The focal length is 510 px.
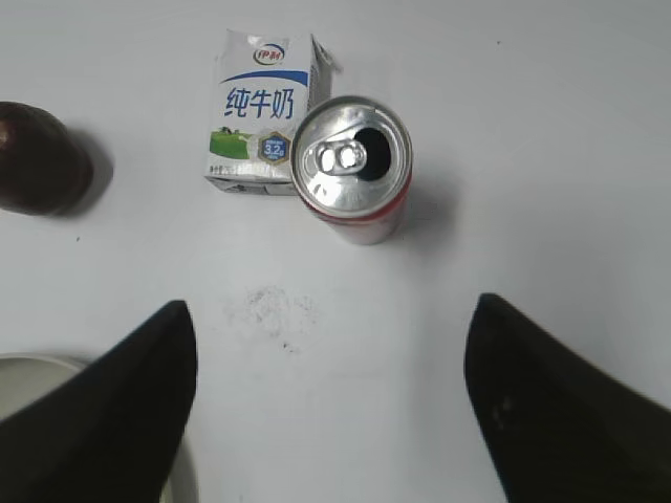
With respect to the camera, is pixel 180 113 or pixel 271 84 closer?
pixel 271 84

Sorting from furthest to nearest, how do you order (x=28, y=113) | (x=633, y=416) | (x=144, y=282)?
(x=144, y=282) → (x=28, y=113) → (x=633, y=416)

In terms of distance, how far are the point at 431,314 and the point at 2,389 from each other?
301 millimetres

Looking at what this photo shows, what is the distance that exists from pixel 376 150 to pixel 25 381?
307 millimetres

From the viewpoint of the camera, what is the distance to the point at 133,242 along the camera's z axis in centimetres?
37.0

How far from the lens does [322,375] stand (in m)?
0.347

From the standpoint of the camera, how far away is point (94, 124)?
38.3cm

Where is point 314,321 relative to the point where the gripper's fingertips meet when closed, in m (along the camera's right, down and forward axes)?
(-0.015, 0.035, 0.230)

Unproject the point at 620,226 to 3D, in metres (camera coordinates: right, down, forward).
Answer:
(0.184, -0.004, 0.338)

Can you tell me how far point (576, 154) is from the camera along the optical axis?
34.6 cm

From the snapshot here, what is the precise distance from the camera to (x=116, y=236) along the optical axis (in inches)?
14.64

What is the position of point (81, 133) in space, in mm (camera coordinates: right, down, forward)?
(-190, -73, 383)

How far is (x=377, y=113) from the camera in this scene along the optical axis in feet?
0.723

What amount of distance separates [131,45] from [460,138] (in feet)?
0.827

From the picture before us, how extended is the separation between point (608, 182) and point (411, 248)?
0.445ft

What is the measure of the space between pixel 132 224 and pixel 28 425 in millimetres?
319

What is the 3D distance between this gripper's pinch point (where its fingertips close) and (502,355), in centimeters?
3.9

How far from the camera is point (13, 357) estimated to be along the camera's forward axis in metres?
0.342

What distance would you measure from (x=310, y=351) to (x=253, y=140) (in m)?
0.145

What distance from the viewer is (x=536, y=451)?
0.289 ft

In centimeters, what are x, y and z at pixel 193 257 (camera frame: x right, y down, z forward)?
(-10.2, 1.8, 36.5)

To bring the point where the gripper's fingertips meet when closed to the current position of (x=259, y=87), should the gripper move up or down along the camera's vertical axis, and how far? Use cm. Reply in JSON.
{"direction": "up", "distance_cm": 12.0}

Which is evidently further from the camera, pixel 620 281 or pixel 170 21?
pixel 170 21

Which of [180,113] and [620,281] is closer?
[620,281]

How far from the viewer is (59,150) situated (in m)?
0.335

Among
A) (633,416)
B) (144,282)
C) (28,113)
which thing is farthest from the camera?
(144,282)

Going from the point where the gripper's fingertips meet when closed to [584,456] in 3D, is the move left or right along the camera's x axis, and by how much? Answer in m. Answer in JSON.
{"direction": "right", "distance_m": 0.035}
